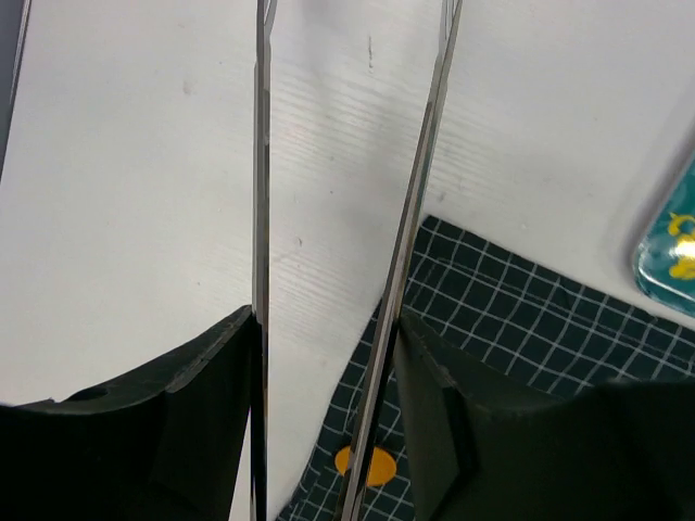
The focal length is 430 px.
the spot at (x=657, y=164) to the counter located at (x=130, y=163) dist: 30.6 cm
sensor-to-counter located at (x=130, y=163) distance: 25.9 cm
measured depth of the spot at (x=615, y=373): 26.3 cm
measured distance the spot at (x=659, y=330) to the spot at (x=615, y=373): 3.7 cm
the spot at (x=685, y=229) camera range: 23.8 cm
the spot at (x=566, y=258) to the spot at (x=395, y=427) straight line: 15.3 cm
farther object (the spot at (x=395, y=427) | the spot at (x=488, y=208)): The spot at (x=395, y=427)
the spot at (x=657, y=164) depth (from camera): 23.3 cm
